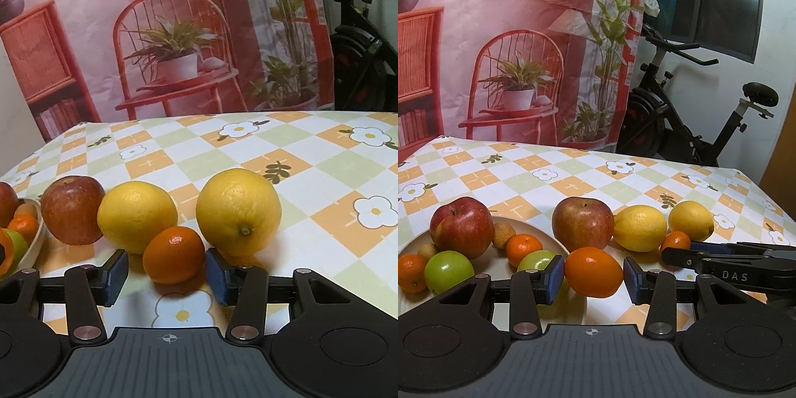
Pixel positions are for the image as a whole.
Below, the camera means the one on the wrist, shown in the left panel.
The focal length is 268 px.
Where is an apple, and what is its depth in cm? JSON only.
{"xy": [71, 215], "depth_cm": 20.2}
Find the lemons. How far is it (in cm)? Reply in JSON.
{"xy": [238, 212], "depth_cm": 14.2}
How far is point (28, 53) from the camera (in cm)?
68.3
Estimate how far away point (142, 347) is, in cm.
5.2
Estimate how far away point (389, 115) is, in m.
0.27
